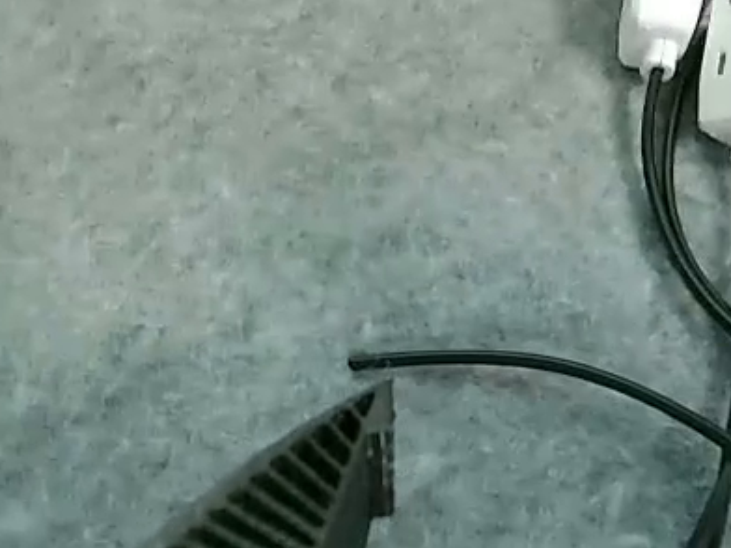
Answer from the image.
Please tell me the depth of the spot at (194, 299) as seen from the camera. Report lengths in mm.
238
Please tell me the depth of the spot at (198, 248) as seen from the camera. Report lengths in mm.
245
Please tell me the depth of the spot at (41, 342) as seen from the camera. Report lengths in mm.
240
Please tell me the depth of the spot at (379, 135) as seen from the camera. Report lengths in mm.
253
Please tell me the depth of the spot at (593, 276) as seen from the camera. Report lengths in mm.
224
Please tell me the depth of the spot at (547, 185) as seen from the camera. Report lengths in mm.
237
